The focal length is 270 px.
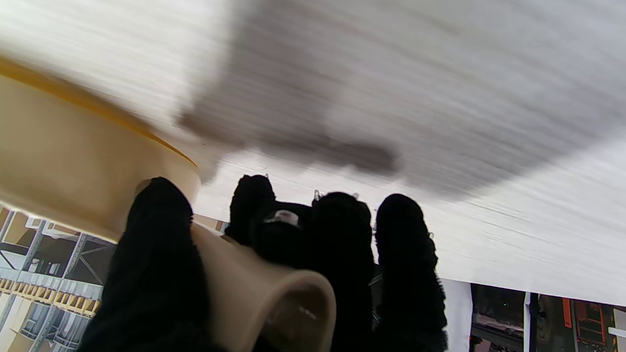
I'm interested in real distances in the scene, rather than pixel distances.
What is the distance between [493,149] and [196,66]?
0.089 metres

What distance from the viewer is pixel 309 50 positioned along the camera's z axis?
6.1 cm

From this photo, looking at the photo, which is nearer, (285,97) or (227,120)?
(285,97)

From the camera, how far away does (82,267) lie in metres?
0.630

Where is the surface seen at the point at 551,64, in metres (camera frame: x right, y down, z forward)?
(0.043, -0.020, 0.050)

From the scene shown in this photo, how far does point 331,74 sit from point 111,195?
0.102 meters

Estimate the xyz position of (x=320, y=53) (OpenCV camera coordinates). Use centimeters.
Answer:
(0.2, -2.7, 6.1)

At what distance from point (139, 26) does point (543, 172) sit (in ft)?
0.399

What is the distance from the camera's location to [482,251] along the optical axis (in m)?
0.219

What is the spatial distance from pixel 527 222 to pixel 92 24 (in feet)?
0.600

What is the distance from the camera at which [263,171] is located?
0.160 meters

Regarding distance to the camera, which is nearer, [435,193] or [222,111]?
[222,111]

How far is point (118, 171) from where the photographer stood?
11.1cm

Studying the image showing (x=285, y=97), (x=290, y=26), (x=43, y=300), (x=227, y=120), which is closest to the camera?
(x=290, y=26)

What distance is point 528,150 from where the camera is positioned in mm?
76

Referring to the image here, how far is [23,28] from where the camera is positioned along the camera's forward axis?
8.0 centimetres

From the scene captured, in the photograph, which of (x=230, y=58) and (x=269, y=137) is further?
(x=269, y=137)

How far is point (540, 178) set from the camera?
89mm

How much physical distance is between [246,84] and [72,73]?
77mm

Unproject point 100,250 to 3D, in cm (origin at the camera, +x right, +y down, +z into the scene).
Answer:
(-53.2, 18.7, 64.5)

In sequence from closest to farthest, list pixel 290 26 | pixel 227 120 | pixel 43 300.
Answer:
1. pixel 290 26
2. pixel 227 120
3. pixel 43 300

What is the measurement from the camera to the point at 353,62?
6.1 centimetres

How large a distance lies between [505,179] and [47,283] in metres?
0.907
